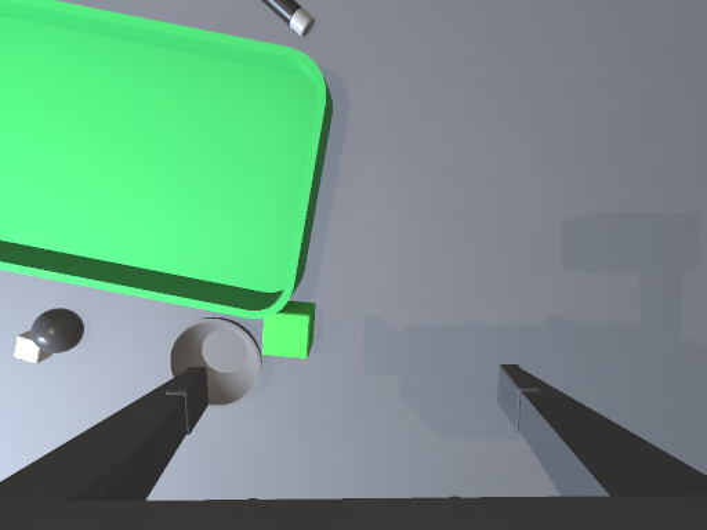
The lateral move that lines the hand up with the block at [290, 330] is 2 in left.
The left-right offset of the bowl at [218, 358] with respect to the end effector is 5 in left.
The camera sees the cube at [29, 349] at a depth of 16 in.
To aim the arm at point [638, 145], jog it 9 in right and 4 in up.
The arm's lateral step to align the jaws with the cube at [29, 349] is 11 in left.
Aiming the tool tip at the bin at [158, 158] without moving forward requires 7 in left and 4 in up.
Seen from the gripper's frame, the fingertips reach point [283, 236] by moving 2 in left, 1 in up and 10 in forward.
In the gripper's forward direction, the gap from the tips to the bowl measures 10 in.
